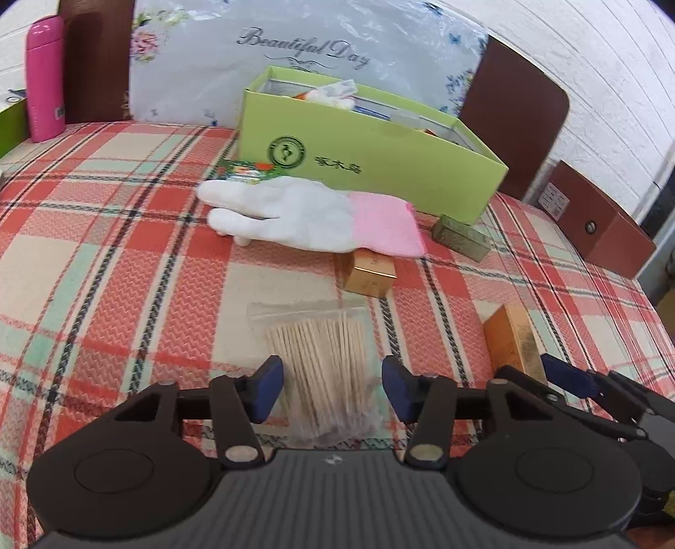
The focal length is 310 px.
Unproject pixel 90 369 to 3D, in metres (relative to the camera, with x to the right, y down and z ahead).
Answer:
(-0.136, 0.046, 0.132)

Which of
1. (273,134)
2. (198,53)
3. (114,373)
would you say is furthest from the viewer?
(198,53)

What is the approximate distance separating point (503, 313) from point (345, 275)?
127 mm

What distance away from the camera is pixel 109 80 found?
0.959 ft

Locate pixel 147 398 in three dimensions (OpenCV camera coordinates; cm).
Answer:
(-5.6, 3.4, 7.9)

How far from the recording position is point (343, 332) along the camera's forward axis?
183 millimetres

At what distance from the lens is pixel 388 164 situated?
28.8 cm

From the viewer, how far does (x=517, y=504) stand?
4.0 cm

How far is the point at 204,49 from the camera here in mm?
298

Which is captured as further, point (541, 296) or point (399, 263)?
point (541, 296)

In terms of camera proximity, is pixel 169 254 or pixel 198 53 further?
pixel 198 53

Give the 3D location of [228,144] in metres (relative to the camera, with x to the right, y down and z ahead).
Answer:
(-0.125, -0.168, 0.332)

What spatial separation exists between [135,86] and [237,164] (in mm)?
260

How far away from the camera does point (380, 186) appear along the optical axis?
30.9 centimetres

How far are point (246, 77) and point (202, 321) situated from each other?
13.45 inches

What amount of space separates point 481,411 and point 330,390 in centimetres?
8.3

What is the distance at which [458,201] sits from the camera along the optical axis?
323mm

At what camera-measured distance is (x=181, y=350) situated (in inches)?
6.32

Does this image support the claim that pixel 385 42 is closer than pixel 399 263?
No

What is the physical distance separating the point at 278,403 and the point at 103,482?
4.37 inches

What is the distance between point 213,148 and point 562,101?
0.563 meters

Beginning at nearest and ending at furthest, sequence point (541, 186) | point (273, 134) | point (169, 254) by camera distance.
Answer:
point (169, 254)
point (273, 134)
point (541, 186)

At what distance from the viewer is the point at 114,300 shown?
16.5 cm
